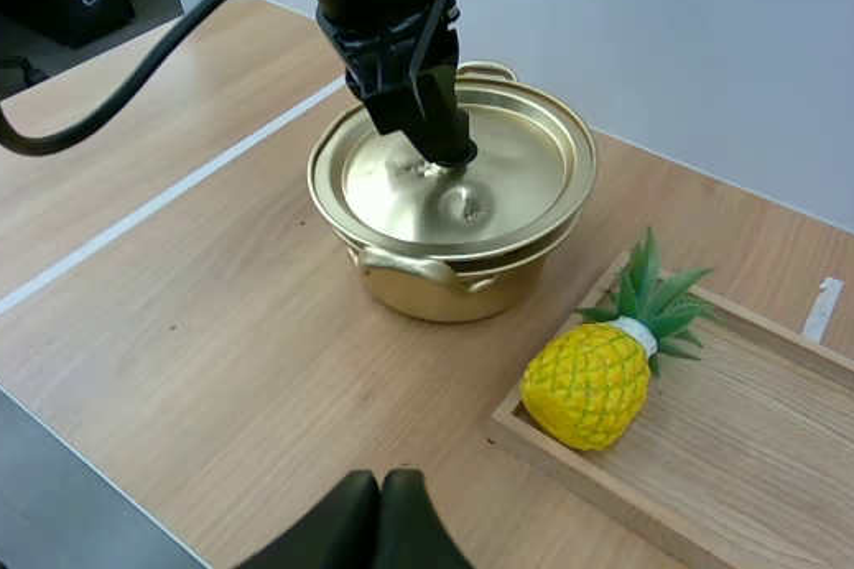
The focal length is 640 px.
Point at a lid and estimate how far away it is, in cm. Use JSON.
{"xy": [397, 203], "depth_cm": 37.4}
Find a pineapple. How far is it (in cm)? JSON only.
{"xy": [584, 388], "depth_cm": 31.0}
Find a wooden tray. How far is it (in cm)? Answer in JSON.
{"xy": [803, 479], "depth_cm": 34.2}
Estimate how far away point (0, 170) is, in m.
0.504
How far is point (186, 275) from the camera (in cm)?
43.7
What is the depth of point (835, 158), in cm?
45.2
